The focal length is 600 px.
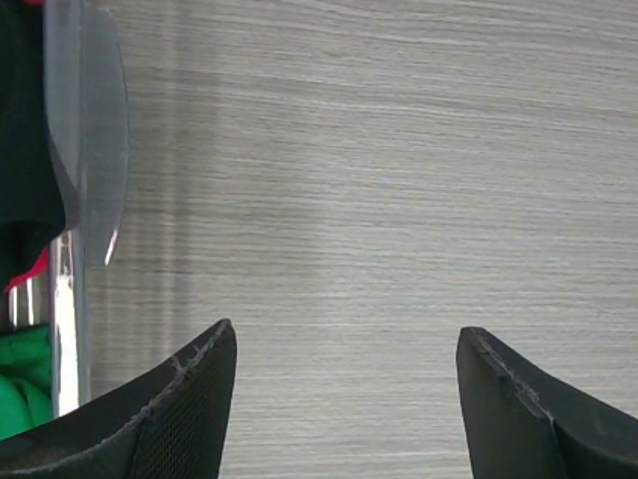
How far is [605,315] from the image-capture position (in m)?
0.346

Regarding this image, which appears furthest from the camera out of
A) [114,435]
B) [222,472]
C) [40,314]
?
[222,472]

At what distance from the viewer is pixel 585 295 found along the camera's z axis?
343 mm

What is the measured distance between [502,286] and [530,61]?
12.7 centimetres

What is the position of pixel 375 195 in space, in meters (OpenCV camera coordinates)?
(0.031, -0.024, 0.322)

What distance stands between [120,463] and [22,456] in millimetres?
11

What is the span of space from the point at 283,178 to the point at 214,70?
63 mm

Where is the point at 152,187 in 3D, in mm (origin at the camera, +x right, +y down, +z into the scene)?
(-83, -26, 307)

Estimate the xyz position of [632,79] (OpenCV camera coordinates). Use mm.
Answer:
(182, -93, 335)

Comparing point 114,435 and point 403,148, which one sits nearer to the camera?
point 114,435

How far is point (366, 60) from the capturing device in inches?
12.39

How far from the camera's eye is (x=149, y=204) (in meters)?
0.307

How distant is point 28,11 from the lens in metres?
0.248

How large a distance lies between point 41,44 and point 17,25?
0.012 meters

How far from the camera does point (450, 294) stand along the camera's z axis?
1.090ft

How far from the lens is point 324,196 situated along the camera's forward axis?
0.319 meters

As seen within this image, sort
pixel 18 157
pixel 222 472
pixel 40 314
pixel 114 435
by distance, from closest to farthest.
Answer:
pixel 114 435
pixel 18 157
pixel 40 314
pixel 222 472

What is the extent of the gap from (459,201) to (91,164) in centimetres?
19.1

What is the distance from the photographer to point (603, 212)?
1.114 feet

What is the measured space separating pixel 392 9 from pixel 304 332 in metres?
0.177

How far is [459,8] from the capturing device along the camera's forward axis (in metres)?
0.318

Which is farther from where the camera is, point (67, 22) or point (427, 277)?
point (427, 277)
